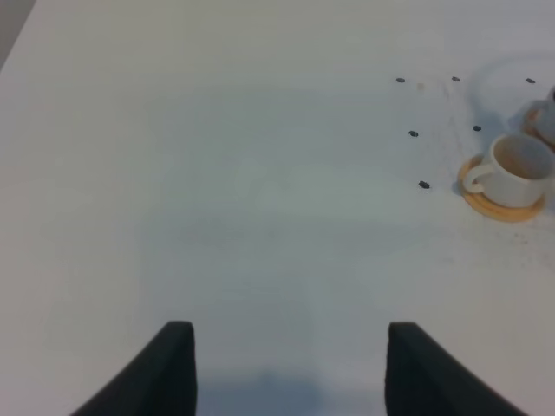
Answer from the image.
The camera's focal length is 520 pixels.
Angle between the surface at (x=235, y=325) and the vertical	90 deg
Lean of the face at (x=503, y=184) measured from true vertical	5 deg
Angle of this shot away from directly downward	39 deg
